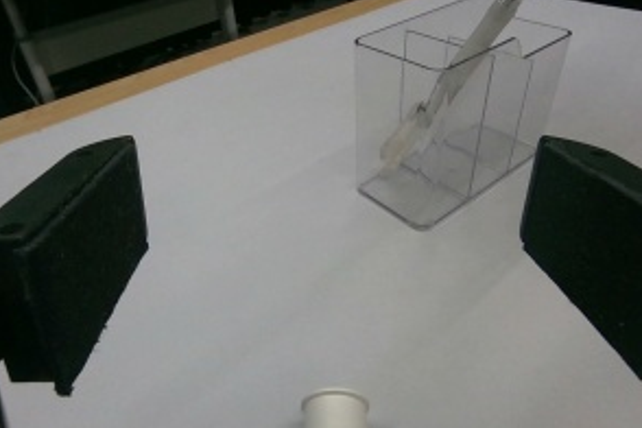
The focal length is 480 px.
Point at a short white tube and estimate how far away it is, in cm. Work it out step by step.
Pixel: (335, 415)
Edge pixels: (304, 417), (367, 417)
Apparent span = 367 − 304 = 63 px
True span ≈ 2.4 cm
Depth = focal length × true span / apparent span = 480 × 2.4 / 63 = 18.3 cm
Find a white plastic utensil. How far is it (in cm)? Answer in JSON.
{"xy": [461, 70], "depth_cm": 22.8}
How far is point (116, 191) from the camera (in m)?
0.09
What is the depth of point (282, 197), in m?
0.32
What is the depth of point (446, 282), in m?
0.25
